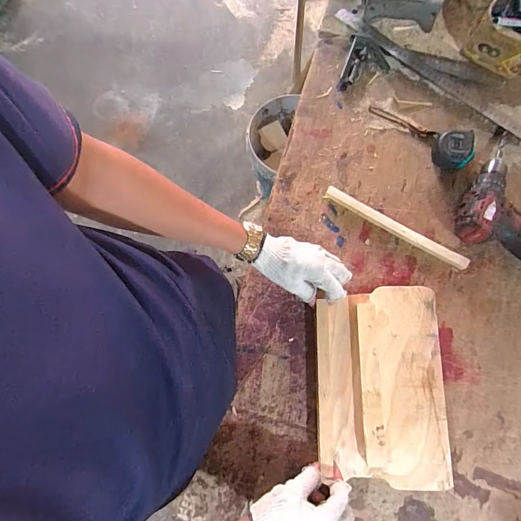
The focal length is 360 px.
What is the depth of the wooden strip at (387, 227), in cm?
60.1
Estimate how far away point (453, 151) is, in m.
0.59
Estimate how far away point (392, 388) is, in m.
0.53
